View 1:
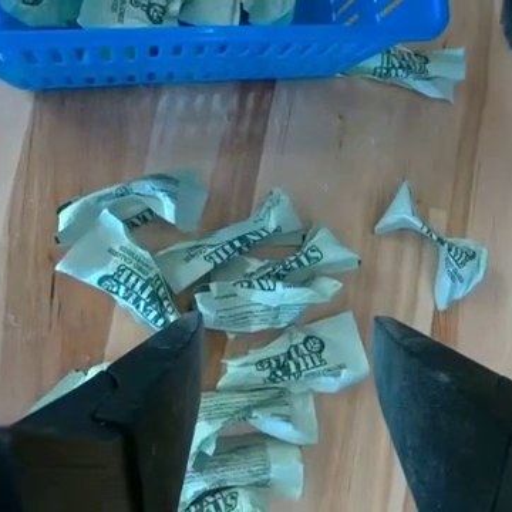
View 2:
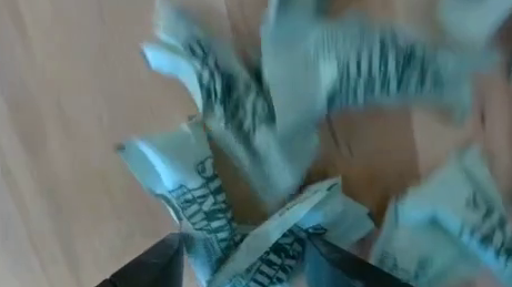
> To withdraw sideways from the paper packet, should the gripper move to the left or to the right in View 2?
right
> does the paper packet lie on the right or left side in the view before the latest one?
right
